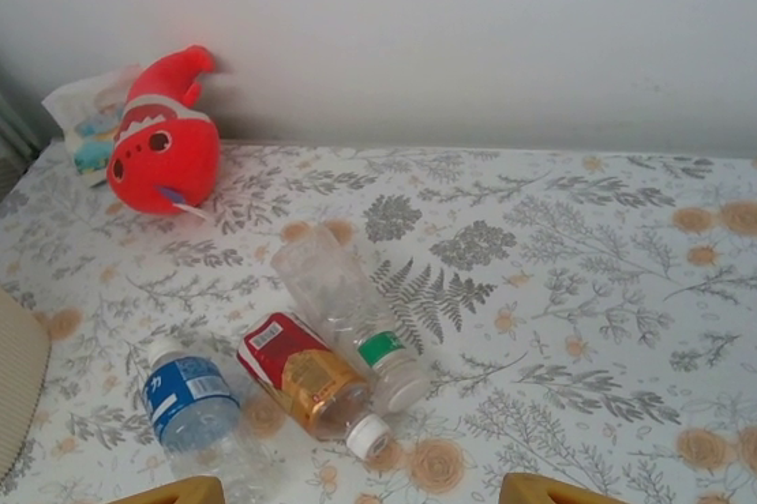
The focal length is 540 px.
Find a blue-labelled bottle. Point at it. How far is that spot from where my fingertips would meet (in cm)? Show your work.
Where the fingertips would meet: at (362, 502), depth: about 9.4 cm
Blue-labelled bottle: at (195, 403), depth: about 39.0 cm
Forward = object depth - fingertip depth = 39.0 - 9.4 = 29.6 cm
Right of the fingertips: about -11.9 cm
Down from the fingertips: about 3.7 cm
Straight-line distance = sqrt(forward^2 + right^2 + down^2) = sqrt(29.6^2 + (-11.9)^2 + 3.7^2) = 32.1 cm
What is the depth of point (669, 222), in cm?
45.4
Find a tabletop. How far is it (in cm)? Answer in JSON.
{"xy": [630, 335], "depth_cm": 40.6}
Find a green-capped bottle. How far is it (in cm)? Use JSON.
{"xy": [337, 294], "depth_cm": 43.0}
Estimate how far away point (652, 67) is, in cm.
48.9
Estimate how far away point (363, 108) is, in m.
0.623
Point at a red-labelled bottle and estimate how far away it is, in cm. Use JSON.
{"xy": [304, 380], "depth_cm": 38.3}
